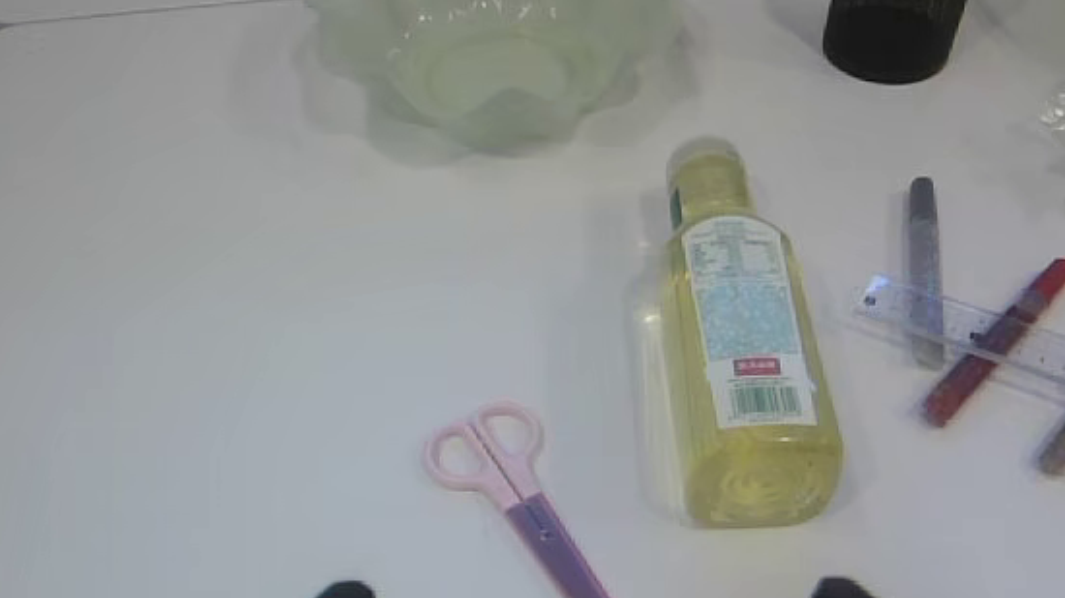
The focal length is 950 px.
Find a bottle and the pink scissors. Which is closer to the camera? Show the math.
Bottle: pixel (758, 440), depth ≈ 35.8 cm
Pink scissors: pixel (504, 475), depth ≈ 41.9 cm
Depths: 35.8 < 41.9
Closer to the camera: bottle
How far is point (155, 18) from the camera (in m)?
0.653
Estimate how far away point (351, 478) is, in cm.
42.0
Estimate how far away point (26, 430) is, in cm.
43.9
